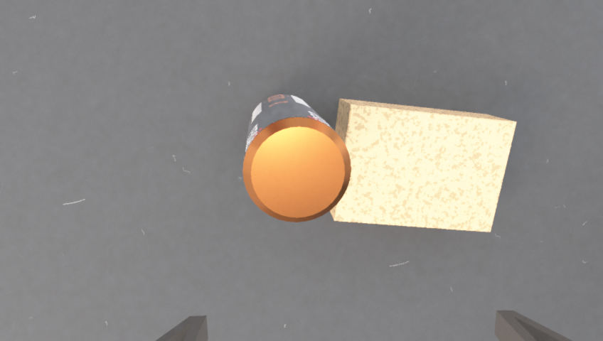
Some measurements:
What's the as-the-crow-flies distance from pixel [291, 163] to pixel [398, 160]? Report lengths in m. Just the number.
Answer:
0.124
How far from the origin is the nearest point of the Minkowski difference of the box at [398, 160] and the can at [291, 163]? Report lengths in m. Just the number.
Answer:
0.014
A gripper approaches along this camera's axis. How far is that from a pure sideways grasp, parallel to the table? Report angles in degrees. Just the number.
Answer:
74
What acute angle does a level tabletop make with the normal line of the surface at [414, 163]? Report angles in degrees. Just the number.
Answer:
90
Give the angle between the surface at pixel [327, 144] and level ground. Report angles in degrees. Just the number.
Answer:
0
